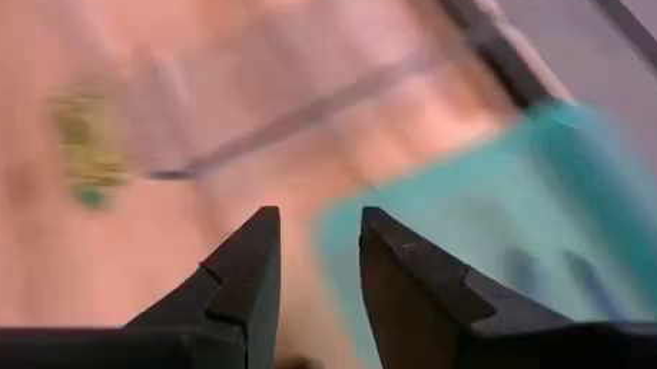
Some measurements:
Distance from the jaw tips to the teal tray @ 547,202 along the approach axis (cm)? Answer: About 18.5 centimetres along the axis.
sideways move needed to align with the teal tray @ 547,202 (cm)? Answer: Maybe 16.6 centimetres right.
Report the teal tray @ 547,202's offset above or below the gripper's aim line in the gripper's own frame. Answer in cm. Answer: Go 8.5 centimetres down.
